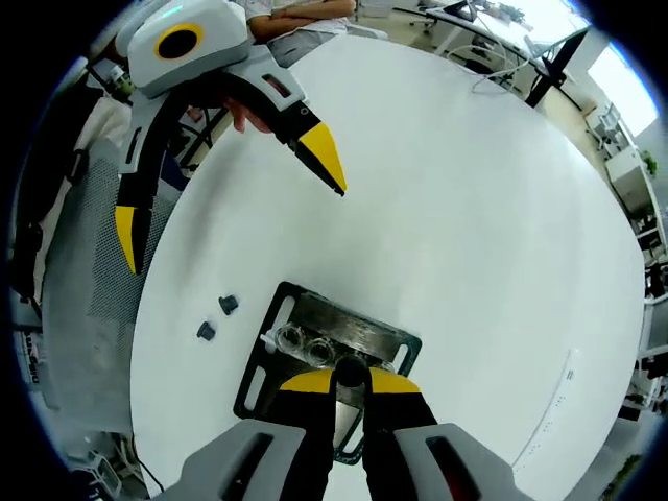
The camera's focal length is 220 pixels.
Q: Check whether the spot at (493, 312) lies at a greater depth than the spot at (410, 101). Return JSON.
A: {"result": false}
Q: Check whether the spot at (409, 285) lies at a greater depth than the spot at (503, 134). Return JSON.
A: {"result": false}
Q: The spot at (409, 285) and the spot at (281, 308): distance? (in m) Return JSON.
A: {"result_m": 0.117}
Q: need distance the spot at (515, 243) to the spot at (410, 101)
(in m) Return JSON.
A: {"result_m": 0.231}
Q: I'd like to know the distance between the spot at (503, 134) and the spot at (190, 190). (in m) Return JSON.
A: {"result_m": 0.452}
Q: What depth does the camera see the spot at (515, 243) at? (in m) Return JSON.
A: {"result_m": 0.199}
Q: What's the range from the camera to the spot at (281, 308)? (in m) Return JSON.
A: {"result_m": 0.190}
